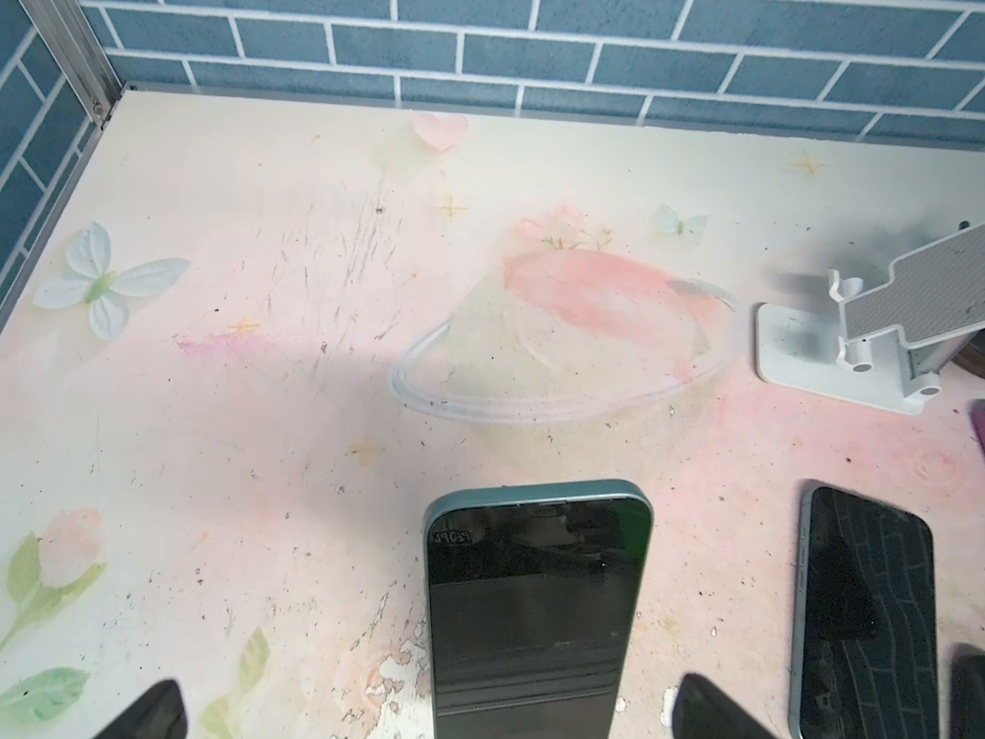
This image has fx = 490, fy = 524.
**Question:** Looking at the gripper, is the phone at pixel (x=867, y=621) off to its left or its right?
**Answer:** The answer is right.

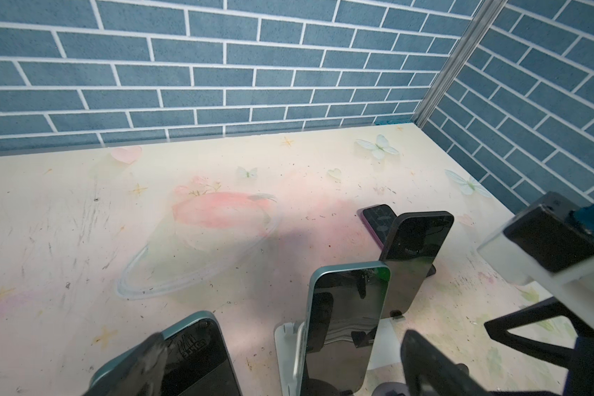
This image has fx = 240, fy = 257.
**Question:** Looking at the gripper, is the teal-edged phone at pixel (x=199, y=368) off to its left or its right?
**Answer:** The answer is left.

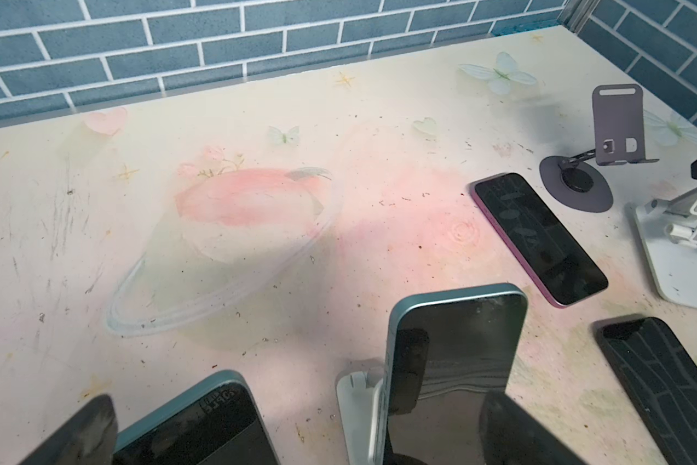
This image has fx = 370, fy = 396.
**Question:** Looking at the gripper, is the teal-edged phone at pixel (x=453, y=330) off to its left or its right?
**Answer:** The answer is right.

